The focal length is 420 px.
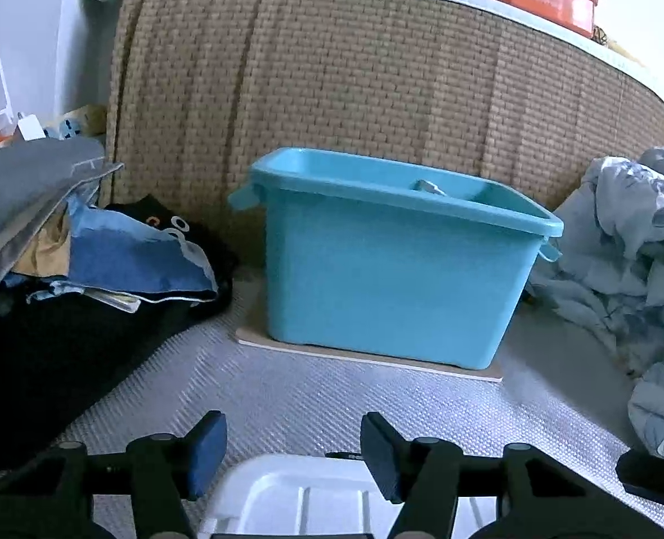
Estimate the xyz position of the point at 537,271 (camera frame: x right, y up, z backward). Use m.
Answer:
(0.258, 0.003, -0.483)

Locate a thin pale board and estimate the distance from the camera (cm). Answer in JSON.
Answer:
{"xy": [368, 359], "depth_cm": 36.4}

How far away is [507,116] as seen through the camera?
0.532m

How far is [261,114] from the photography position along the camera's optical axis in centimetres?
51.8

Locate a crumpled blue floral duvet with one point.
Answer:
(663, 267)

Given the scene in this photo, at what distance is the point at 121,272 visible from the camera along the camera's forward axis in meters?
0.341

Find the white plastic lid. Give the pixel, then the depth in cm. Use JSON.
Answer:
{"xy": [298, 490], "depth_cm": 20.3}

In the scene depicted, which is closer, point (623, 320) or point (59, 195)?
point (59, 195)

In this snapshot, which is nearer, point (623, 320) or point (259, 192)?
point (259, 192)

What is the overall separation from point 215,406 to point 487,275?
232 millimetres

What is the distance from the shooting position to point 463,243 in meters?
0.314

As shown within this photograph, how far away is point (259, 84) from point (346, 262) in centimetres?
31.5

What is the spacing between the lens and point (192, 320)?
1.256 feet

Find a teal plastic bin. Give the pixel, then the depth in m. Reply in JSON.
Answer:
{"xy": [394, 273], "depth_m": 0.331}

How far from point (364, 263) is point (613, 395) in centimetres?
28.4

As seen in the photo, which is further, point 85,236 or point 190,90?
point 190,90

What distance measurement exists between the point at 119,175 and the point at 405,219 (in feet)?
1.388

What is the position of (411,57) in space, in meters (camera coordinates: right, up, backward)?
(0.111, 0.287, -0.509)

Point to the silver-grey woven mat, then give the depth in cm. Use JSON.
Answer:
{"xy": [298, 397], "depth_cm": 30.3}

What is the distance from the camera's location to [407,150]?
1.772 feet

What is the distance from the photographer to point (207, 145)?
1.723ft

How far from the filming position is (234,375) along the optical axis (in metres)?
0.317

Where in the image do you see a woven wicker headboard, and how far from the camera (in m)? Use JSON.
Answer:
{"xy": [354, 88], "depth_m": 0.518}
